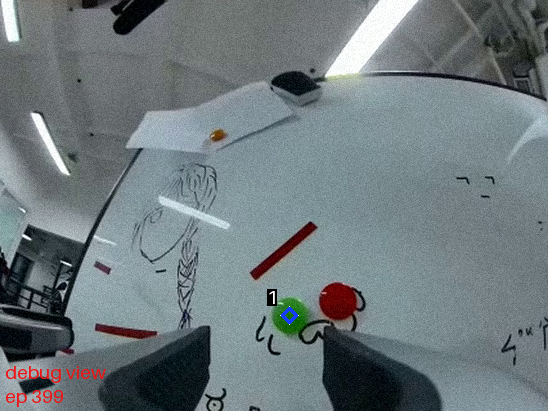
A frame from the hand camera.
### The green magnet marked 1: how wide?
3.1 cm, roughly.

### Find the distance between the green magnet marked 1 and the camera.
15.1 cm, roughly.

